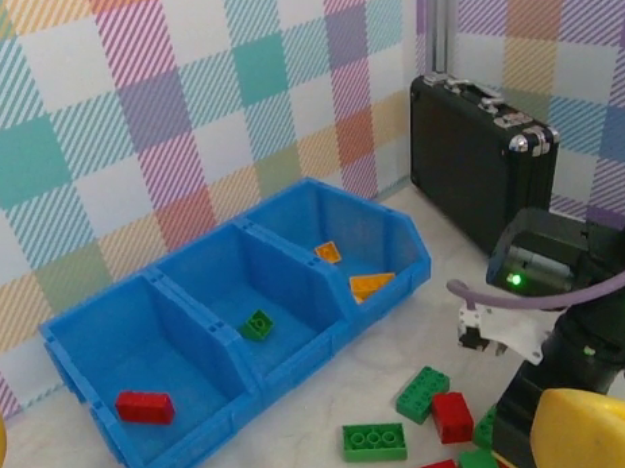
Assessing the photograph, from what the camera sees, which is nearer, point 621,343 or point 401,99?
point 621,343

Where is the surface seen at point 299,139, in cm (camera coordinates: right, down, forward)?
(-2.3, -15.2, 85.4)

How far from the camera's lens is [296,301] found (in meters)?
0.727

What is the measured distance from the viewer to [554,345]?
46.2cm

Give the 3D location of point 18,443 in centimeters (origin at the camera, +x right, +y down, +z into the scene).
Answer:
(-36.0, 25.7, 62.0)

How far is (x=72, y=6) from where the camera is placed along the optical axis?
1.821 ft

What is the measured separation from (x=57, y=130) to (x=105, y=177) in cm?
8.6

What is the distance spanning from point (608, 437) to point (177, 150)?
26.96 inches

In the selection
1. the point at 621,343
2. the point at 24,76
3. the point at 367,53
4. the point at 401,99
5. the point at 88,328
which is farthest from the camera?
the point at 401,99

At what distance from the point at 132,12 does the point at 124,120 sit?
12.9 cm

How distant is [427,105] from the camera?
85.5cm

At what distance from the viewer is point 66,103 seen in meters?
0.587

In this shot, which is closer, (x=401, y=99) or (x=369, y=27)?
(x=369, y=27)

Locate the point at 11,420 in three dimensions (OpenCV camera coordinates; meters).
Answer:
(-0.391, 0.243, 0.656)

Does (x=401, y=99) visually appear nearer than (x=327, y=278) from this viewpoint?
No

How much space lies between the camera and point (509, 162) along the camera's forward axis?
683 mm

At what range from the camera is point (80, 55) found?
22.79 inches

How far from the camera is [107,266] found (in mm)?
697

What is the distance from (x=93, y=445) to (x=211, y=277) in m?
0.269

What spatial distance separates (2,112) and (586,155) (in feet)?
2.820

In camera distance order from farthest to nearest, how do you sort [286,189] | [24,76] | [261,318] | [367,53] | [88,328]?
[367,53], [286,189], [261,318], [88,328], [24,76]

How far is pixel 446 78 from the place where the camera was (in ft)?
2.807

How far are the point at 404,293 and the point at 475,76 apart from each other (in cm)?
47.2
